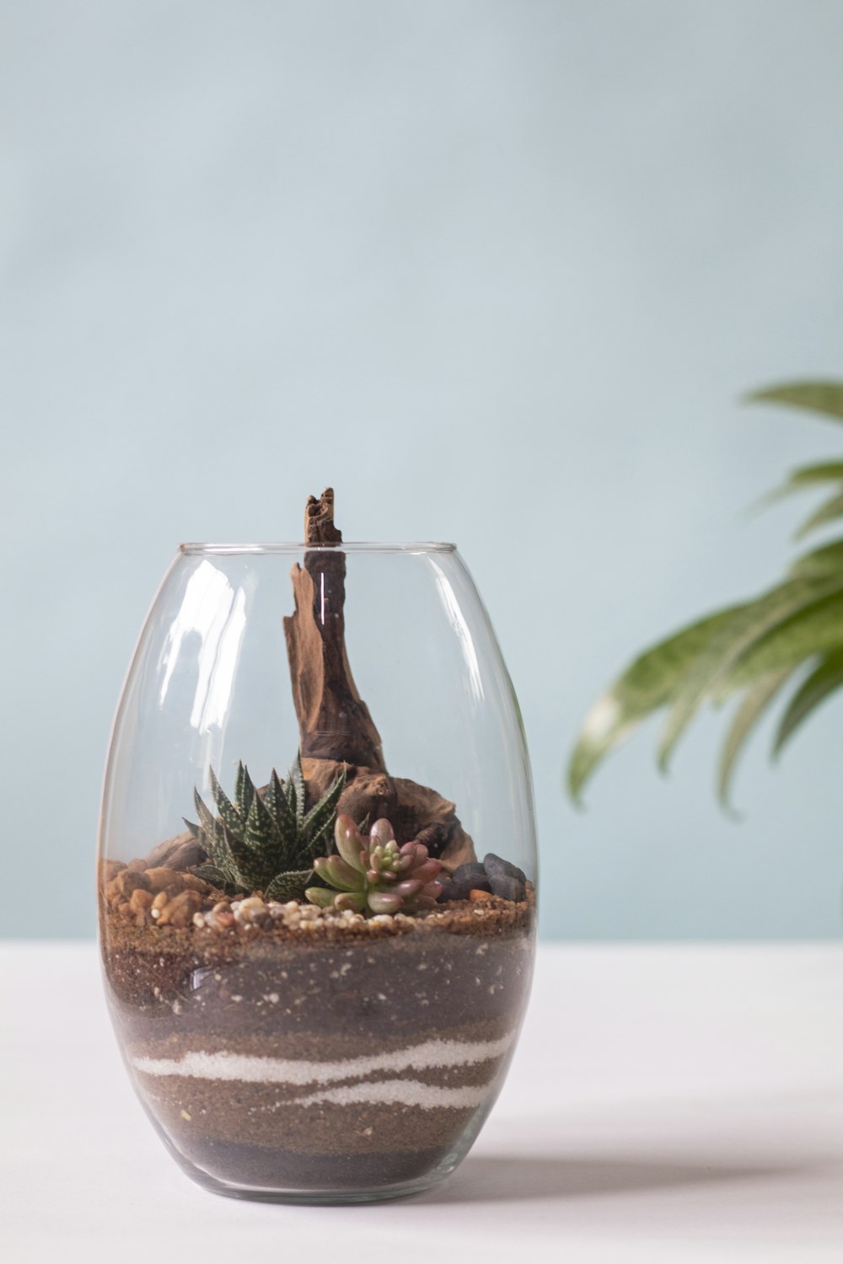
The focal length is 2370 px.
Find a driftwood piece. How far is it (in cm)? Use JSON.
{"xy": [349, 712], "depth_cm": 79.7}
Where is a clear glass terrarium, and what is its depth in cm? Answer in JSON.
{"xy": [316, 866], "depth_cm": 76.9}
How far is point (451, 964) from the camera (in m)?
0.78
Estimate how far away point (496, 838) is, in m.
0.80
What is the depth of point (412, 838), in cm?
78.0
